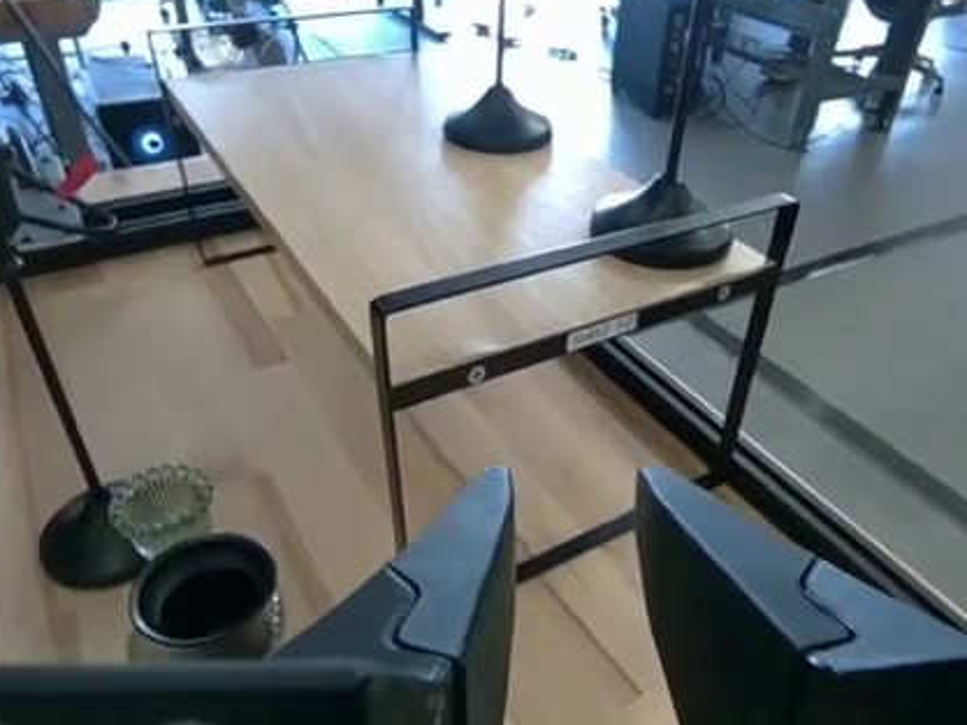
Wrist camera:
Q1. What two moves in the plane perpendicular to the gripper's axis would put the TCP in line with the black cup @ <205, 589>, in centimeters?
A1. Aligning the claw with the black cup @ <205, 589> in gripper coordinates takes 8.7 centimeters left and 5.8 centimeters down.

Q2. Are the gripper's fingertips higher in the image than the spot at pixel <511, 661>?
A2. Yes.

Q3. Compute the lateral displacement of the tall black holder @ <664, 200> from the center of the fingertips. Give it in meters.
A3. That's 0.056 meters right.

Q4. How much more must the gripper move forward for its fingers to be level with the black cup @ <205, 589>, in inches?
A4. 2.3 inches more.

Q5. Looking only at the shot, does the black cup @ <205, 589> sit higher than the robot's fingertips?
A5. No.

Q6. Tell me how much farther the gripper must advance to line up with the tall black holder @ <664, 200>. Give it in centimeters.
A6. That'd be 26.0 centimeters.

